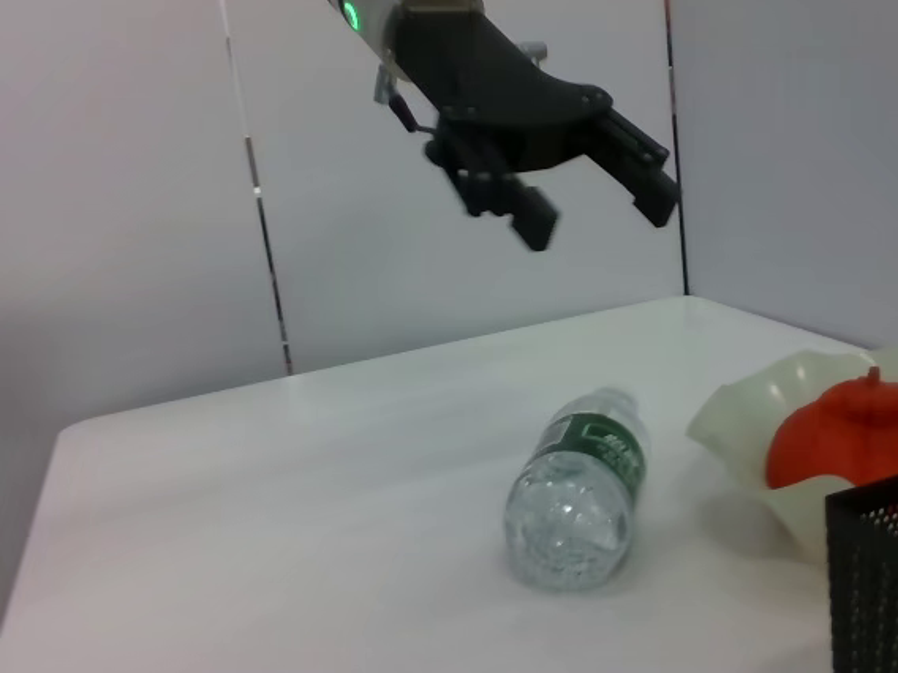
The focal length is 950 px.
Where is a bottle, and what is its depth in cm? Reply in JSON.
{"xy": [571, 503], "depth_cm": 43.6}
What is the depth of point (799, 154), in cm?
78.2
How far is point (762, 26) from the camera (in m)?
0.79
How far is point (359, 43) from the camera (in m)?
0.85
